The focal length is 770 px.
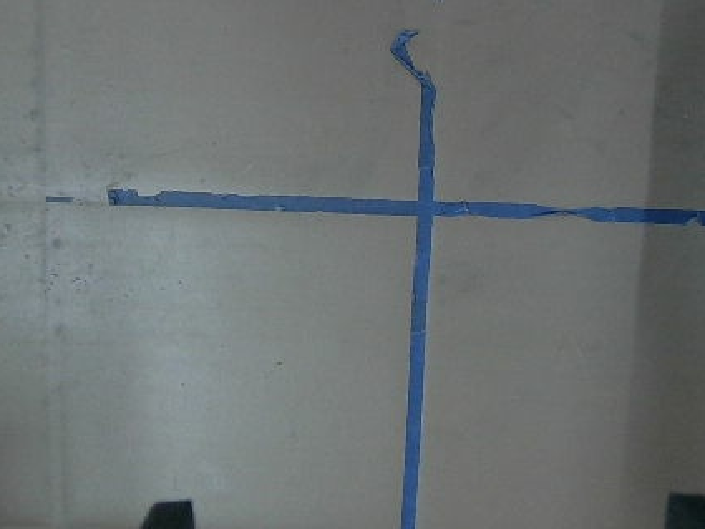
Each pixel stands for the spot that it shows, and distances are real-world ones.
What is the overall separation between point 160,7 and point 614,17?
291 millimetres

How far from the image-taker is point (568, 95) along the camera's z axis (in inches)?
19.23

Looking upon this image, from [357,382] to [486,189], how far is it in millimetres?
158

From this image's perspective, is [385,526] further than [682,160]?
Yes

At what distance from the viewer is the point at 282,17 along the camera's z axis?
486 millimetres

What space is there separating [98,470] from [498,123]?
1.197ft

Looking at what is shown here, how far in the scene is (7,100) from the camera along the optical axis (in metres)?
0.50

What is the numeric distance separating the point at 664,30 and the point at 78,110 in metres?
0.38

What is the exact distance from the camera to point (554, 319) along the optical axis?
0.52 m

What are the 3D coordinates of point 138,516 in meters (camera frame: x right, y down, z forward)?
(-0.151, 0.178, 0.555)

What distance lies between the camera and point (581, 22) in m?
0.48

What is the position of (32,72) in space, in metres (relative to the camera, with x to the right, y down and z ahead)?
(-0.208, -0.125, 0.499)

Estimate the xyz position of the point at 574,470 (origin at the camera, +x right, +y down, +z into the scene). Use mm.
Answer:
(155, 143, 536)

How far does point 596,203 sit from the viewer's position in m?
0.50

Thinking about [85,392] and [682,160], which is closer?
[682,160]

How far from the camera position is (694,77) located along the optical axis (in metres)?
0.48

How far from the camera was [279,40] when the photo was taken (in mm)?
489

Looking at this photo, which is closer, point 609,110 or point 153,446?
point 609,110

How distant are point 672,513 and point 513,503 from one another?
0.42m

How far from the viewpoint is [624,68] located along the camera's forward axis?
0.48 meters

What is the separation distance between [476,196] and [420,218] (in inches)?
1.57
